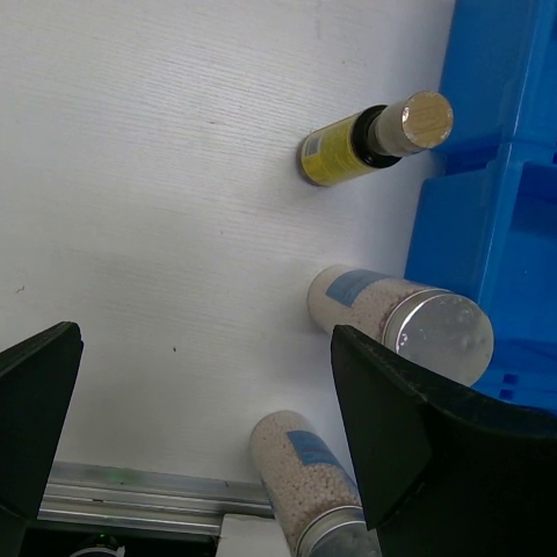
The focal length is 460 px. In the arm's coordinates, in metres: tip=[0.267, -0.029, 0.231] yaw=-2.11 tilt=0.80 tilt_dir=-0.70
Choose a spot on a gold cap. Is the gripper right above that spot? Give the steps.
Gold cap: at (421, 121)
Going straight down, the gripper lands at: (170, 277)
Gap right in the image ≈ 0.116 m
Gap up in the image ≈ 0.089 m
Image right, in the arm's axes = (cos(yaw), sin(yaw)) = (cos(-2.11), sin(-2.11)) = (-0.513, -0.858)
Image up, in the arm's axes = (-sin(yaw), cos(yaw)) = (0.858, -0.513)
Move = gap right × image right + gap up × image up = 0.116 × (-0.513, -0.858) + 0.089 × (0.858, -0.513) = (0.017, -0.145) m
Goal = tip + move = (0.267, -0.029) + (0.017, -0.145) = (0.284, -0.174) m
Distance to move = √(0.017² + (-0.145)²) = 0.146 m
Lined up (within 0.02 m)? 0.146 ≥ 0.02, so no
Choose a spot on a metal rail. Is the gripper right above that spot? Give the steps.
Metal rail: at (147, 493)
Going straight down, the gripper lands at: (170, 277)
Gap right in the image ≈ -0.021 m
Gap up in the image ≈ -0.193 m
Image right, in the arm's axes = (cos(yaw), sin(yaw)) = (cos(-2.11), sin(-2.11)) = (-0.513, -0.858)
Image up, in the arm's axes = (-sin(yaw), cos(yaw)) = (0.858, -0.513)
Move = gap right × image right + gap up × image up = -0.021 × (-0.513, -0.858) + (-0.193) × (0.858, -0.513) = (-0.155, 0.117) m
Goal = tip + move = (0.267, -0.029) + (-0.155, 0.117) = (0.112, 0.088) m
Distance to move = √((-0.155)² + 0.117²) = 0.194 m
Lined up (within 0.02 m)? 0.194 ≥ 0.02, so no
